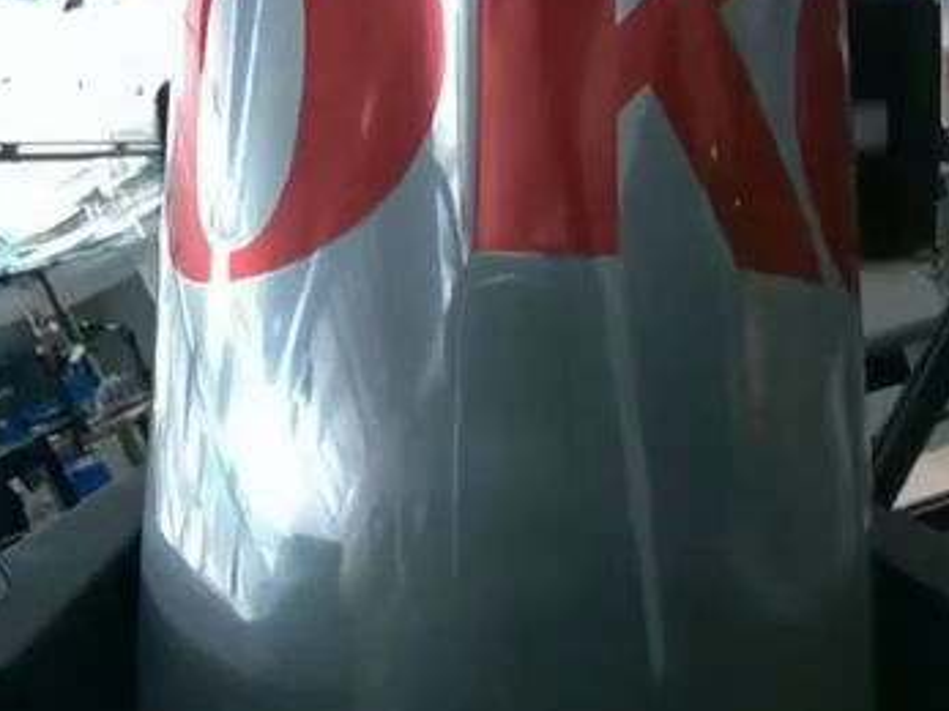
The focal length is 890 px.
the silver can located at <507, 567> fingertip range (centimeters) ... 5
